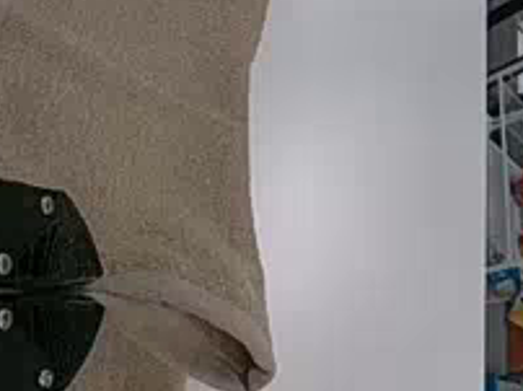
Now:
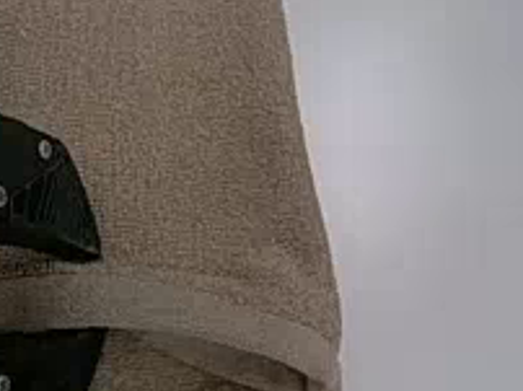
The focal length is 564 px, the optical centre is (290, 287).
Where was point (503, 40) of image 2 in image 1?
[398, 323]
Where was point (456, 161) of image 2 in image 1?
out of view
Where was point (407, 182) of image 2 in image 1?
out of view
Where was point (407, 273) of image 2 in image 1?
out of view
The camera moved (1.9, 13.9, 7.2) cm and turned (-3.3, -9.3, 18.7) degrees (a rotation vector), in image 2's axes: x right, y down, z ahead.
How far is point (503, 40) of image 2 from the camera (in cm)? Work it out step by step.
Same point in image 1: (398, 323)
Lens distortion: small
Without the rotation = (398, 323) rotated by (3.3, 9.3, -18.7) degrees = (496, 238)
Shift in y = 238 - 40 = 198 px
Pixels from centre = 238 - 287 = -49 px
Depth = (focal length * move down - pixels from centre * move ahead) / shift = (564 * 13.9 - (-49) * 7.2) / 198 = (7839.6 - (-352.8)) / 198 = 8192.4 / 198 = 41.4 cm
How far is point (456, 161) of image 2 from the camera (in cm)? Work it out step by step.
Same point in image 1: out of view, so can't triangulate
Estimated depth ~ 33.3 cm
